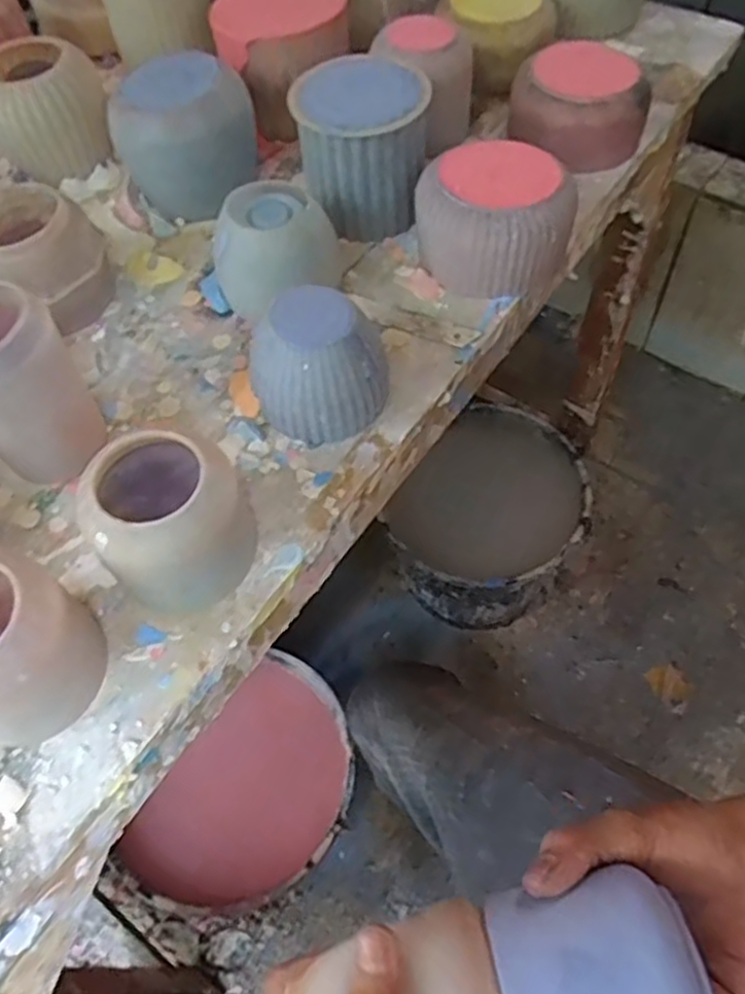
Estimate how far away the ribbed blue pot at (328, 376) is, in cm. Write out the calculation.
Opposite edges: (318, 285), (318, 446)
Physical span ≈ 9.6 cm
Span in pixels = 446 − 285 = 161 px
Focal length ≈ 740 px
Depth = focal length × physical span / span in pixels = 740 × 9.6 / 161 = 44.1 cm
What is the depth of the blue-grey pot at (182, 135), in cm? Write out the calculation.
Opposite edges: (184, 51), (184, 222)
Physical span ≈ 12.8 cm
Span in pixels = 222 − 51 = 171 px
Depth = focal length × physical span / span in pixels = 740 × 12.8 / 171 = 55.4 cm
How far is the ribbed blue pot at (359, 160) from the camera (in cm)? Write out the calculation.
Opposite edges: (361, 55), (361, 242)
Physical span ≈ 13.4 cm
Span in pixels = 242 − 55 = 187 px
Depth = focal length × physical span / span in pixels = 740 × 13.4 / 187 = 53.0 cm
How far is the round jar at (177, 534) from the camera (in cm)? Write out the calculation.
Opposite edges: (166, 430), (166, 614)
Physical span ≈ 9.6 cm
Span in pixels = 614 − 430 = 184 px
Depth = focal length × physical span / span in pixels = 740 × 9.6 / 184 = 38.6 cm
